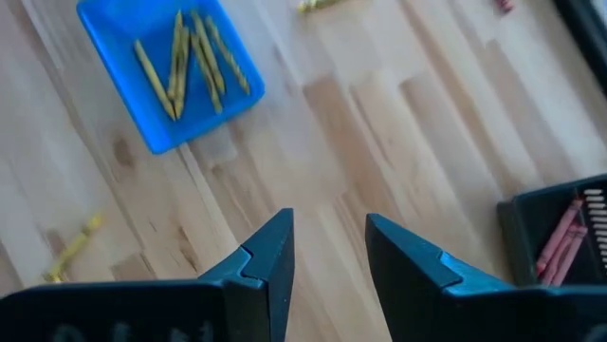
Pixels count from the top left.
Reading the scene left to right like a line of text, which comes first, the yellow crayon at 201,32 or the red crayon at 570,214? Answer: The yellow crayon.
Is a right pan the correct fix for the yellow crayon at 201,32 being off-centre? Answer: No.
After turning the picture upside down, would the yellow crayon at 201,32 end up nearer the bottom edge than the red crayon at 570,214? Answer: Yes.
